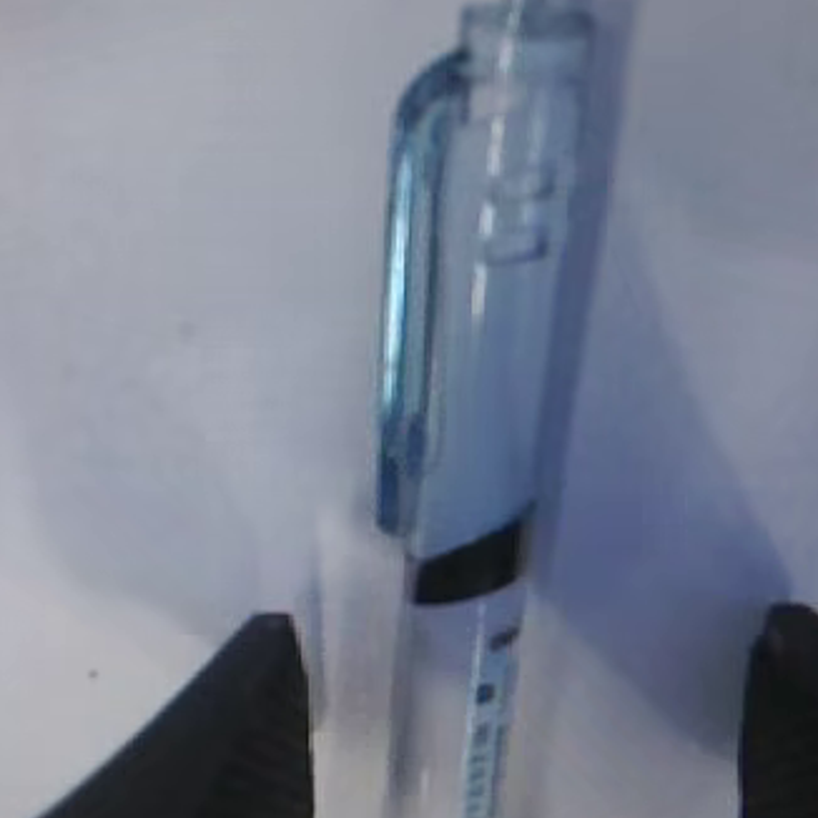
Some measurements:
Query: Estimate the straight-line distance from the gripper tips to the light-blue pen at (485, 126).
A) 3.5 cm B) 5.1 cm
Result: B) 5.1 cm
